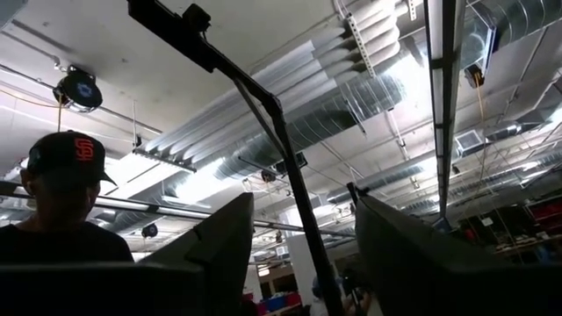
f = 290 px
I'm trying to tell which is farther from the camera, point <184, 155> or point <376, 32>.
point <184, 155>
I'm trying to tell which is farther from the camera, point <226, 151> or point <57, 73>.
point <226, 151>
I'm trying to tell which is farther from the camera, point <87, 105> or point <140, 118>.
point <140, 118>
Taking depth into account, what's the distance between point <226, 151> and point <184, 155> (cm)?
about 47 centimeters
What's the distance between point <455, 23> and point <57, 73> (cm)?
about 285 centimeters
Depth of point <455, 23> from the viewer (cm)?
about 165 centimeters
